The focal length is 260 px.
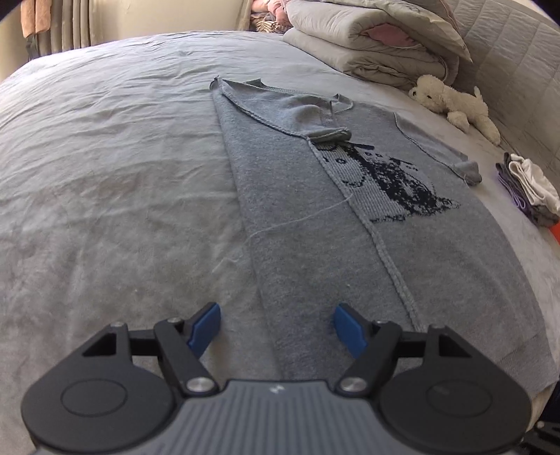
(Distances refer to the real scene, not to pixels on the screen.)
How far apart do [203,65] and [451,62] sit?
2.983 ft

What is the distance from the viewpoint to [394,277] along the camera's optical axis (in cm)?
18.0

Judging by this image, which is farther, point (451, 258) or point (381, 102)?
point (381, 102)

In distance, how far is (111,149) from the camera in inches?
9.41

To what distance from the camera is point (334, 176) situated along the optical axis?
0.238m

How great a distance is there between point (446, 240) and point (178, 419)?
10.64 inches

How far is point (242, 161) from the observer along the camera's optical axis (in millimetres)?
233

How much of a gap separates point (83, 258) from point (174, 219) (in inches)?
3.11

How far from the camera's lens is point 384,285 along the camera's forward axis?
0.178m

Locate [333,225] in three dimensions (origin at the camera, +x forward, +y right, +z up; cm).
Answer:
(20.6, 4.5, 1.6)

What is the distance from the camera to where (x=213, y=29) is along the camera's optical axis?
5.438 feet

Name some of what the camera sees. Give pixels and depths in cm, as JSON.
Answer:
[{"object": "white plush toy", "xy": [455, 102], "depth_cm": 53.3}, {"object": "grey sheet", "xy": [105, 175], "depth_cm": 21.1}, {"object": "grey knit sweater", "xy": [308, 210], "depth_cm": 21.3}]

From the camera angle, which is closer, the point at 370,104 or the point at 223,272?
the point at 223,272

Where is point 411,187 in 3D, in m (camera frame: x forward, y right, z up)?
(0.273, 0.159, 0.069)

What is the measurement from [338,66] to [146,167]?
27.42 inches

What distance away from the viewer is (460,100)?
1.758ft

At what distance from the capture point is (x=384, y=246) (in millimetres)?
195
